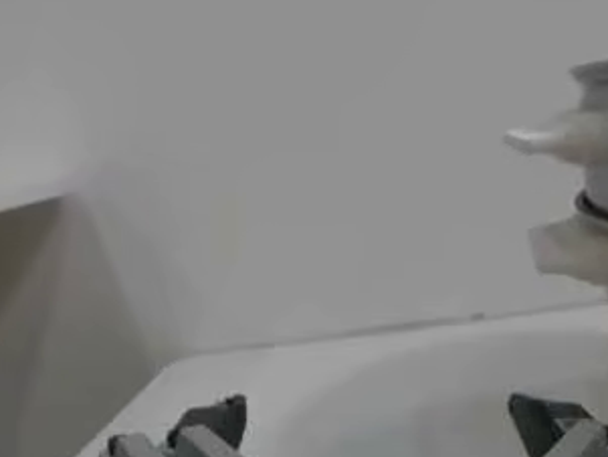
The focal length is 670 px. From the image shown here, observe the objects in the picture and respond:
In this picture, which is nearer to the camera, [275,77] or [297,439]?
[297,439]

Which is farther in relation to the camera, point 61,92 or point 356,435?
point 61,92

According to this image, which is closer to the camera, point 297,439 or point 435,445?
point 435,445

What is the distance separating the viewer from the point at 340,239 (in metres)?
0.673

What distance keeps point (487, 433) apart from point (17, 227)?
0.544 metres

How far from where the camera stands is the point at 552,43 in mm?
598

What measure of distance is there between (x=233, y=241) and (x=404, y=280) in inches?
7.15

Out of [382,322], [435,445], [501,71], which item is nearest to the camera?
[435,445]

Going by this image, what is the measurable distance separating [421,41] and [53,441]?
609mm

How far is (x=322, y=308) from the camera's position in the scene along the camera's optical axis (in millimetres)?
692

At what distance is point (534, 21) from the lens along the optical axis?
59.8cm

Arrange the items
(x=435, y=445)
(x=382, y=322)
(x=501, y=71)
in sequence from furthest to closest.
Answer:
1. (x=382, y=322)
2. (x=501, y=71)
3. (x=435, y=445)

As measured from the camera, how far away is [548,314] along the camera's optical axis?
0.638 metres

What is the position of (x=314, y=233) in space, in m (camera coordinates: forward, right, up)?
(0.677, 0.012, -0.006)

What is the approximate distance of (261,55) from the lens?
2.135 ft

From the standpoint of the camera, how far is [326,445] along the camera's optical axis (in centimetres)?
47.1

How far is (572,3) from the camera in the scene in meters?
0.588

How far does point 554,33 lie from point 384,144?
185 mm

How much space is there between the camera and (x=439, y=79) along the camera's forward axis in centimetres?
62.4

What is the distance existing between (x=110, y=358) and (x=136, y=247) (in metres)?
0.135

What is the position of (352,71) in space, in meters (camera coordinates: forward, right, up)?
(0.637, 0.048, 0.149)

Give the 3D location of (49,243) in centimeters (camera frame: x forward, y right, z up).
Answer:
(73.4, -27.3, -1.7)

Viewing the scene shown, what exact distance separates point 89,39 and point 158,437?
39.5 centimetres
